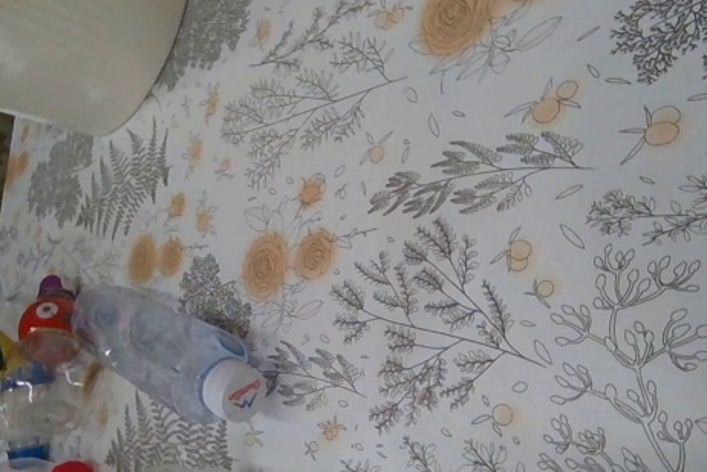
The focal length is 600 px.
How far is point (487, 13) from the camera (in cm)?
27.9
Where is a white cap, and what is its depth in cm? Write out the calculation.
Pixel: (234, 383)
Edges: (204, 380), (262, 399)
Apparent size = √((262 - 204)² + (399 - 380)²) = 61 px
Real size ≈ 3.4 cm
Depth = focal length · real size / apparent size = 600 · 3.4 / 61 = 33.4 cm
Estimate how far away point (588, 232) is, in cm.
23.4
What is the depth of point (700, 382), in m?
0.201
